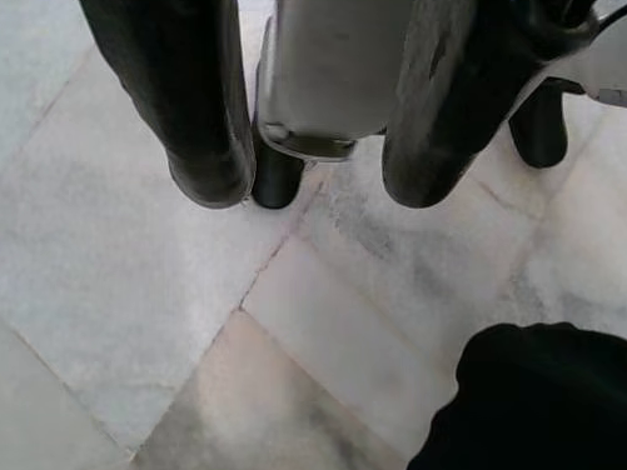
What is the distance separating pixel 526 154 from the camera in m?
0.660

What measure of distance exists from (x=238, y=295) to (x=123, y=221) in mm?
167

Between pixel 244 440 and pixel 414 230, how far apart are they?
346 mm

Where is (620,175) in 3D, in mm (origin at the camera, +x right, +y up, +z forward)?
(421, 82, 682)

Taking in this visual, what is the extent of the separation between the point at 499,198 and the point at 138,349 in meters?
0.502

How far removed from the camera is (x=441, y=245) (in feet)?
2.141

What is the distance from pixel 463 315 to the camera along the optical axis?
661 millimetres

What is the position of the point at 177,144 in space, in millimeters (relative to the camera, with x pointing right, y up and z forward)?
(-20, 14, 74)

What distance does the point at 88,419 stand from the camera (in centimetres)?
60.5

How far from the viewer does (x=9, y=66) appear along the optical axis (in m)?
0.579

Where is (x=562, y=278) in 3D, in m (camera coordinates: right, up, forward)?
(0.339, -0.059, 0.677)

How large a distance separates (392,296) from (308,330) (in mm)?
117

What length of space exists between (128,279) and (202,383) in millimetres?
158

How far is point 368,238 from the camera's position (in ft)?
2.101

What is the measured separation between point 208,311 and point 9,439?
0.280 metres

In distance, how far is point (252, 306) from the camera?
62.6 cm

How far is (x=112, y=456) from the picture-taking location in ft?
2.002

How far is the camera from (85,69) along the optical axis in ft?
1.935
